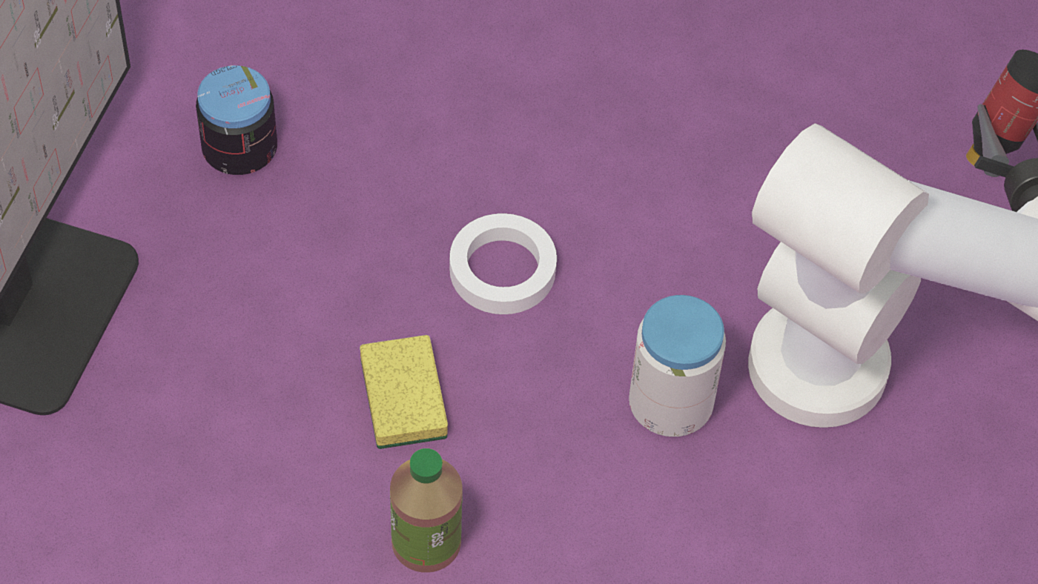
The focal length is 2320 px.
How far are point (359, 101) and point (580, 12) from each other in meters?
0.279

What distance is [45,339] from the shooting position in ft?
7.761

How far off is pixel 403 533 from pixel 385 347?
237 millimetres

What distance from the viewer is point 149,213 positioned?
246.8cm

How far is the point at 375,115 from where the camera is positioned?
8.367 ft

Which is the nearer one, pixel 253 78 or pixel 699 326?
pixel 699 326

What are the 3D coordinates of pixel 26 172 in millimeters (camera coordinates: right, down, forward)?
(-481, -117, 2268)

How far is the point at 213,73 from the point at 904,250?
0.784 metres

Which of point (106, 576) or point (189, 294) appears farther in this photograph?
point (189, 294)

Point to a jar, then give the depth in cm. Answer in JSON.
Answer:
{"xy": [236, 120], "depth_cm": 242.1}

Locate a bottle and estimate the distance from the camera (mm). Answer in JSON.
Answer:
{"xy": [425, 512], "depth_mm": 2151}

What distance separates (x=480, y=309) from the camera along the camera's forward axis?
241.3 cm

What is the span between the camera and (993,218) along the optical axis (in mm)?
2145

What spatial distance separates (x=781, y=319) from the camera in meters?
2.377

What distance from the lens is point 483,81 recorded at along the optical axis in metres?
2.582

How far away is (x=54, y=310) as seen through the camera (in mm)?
2385

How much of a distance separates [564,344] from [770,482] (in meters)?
0.257

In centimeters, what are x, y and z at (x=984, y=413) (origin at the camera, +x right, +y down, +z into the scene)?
(47.4, 12.3, 236.3)
